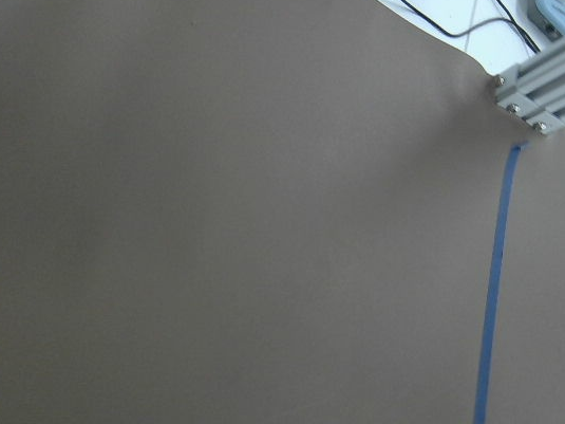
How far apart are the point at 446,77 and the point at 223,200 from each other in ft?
0.756

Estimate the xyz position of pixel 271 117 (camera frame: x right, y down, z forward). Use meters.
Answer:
(-0.007, -0.062, 0.324)

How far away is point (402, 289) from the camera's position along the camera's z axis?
0.330 meters

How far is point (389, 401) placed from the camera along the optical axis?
302 mm

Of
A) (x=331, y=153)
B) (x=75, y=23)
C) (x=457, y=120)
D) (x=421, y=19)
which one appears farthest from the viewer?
(x=421, y=19)

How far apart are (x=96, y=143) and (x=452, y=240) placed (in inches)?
9.89

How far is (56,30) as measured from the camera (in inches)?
11.00

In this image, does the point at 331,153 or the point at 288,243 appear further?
the point at 331,153

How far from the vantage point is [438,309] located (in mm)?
338

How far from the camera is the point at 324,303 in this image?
303 millimetres

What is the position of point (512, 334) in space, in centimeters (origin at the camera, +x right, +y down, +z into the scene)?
(16.9, 9.0, 36.0)

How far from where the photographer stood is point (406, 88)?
1.257 ft

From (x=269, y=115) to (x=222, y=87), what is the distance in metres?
0.036

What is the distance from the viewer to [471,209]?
1.236 feet

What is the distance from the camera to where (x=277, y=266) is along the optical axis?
0.971 feet

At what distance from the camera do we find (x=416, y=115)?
0.380 meters

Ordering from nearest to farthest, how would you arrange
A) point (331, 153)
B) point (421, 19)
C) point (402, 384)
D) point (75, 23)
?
point (75, 23), point (402, 384), point (331, 153), point (421, 19)

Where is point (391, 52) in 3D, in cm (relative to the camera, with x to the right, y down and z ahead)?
(8.6, -12.7, 38.7)

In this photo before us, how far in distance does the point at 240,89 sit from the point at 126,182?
9.9cm

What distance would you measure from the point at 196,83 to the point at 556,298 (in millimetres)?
321

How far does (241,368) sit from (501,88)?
1.050ft

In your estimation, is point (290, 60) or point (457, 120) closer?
point (290, 60)
